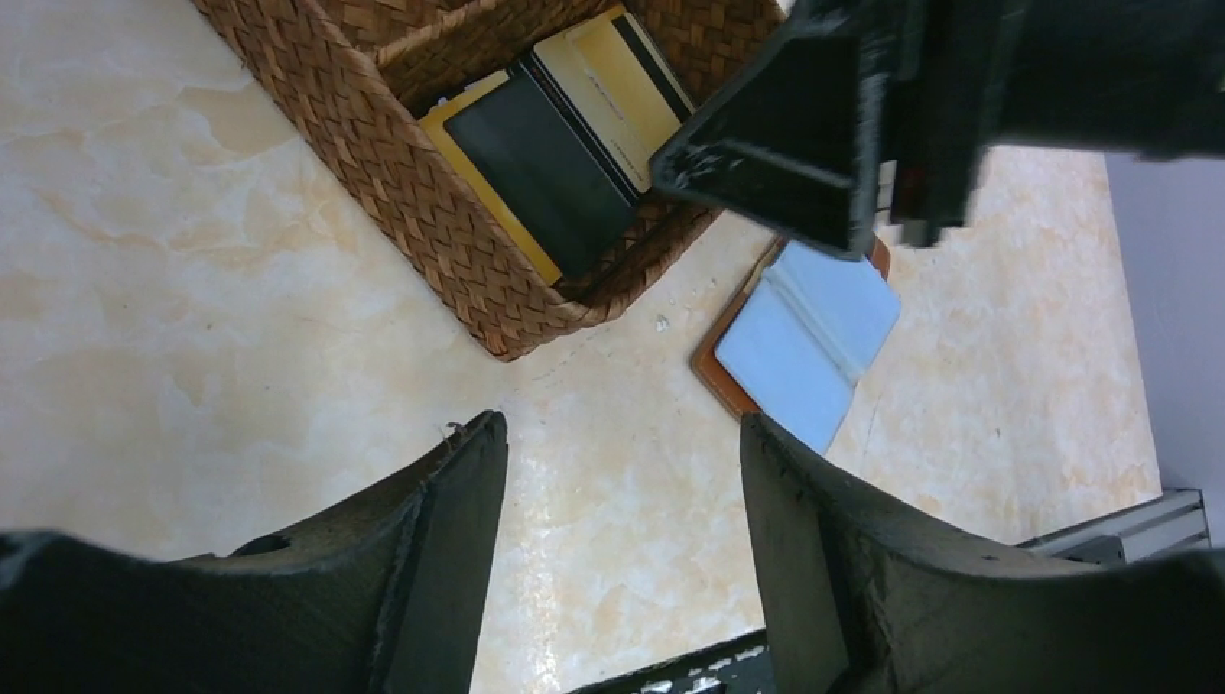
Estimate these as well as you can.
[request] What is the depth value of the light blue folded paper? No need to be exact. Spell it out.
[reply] three hundred sixty-one millimetres
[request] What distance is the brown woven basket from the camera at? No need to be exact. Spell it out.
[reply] one hundred eighty-seven millimetres
